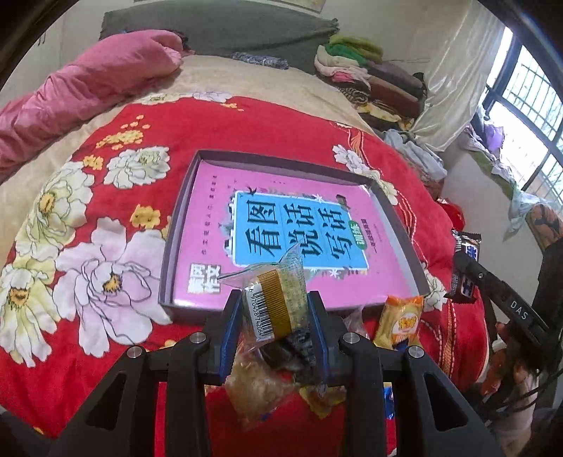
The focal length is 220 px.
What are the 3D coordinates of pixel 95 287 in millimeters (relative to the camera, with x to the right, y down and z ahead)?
(-175, 44, 151)

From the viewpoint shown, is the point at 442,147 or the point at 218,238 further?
the point at 442,147

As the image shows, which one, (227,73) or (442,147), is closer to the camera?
(227,73)

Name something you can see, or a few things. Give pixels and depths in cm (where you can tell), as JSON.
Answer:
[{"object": "orange pack", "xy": [401, 323], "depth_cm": 17.8}, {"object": "blanket", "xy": [88, 88]}, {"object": "pink book", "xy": [299, 231], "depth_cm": 26.9}, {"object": "clear-wrapped cake", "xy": [278, 299]}, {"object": "box", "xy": [179, 231], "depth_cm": 21.6}]

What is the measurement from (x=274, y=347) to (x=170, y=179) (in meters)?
0.246

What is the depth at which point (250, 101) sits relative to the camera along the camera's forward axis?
517 mm

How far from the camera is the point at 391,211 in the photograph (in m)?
0.316

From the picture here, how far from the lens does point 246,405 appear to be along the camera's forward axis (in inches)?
5.12

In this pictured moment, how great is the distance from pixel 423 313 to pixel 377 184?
23.0cm

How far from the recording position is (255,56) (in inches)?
48.89

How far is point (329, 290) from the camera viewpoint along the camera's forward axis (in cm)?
22.9

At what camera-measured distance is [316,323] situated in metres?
0.086

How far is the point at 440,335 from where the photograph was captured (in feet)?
0.739

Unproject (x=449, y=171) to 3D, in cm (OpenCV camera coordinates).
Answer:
(141.7, -57.4, 129.6)

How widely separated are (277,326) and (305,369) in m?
0.097

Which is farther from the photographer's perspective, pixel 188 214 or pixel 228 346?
pixel 188 214

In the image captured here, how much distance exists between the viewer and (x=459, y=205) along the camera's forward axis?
1.256 meters

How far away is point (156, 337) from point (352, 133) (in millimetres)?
664
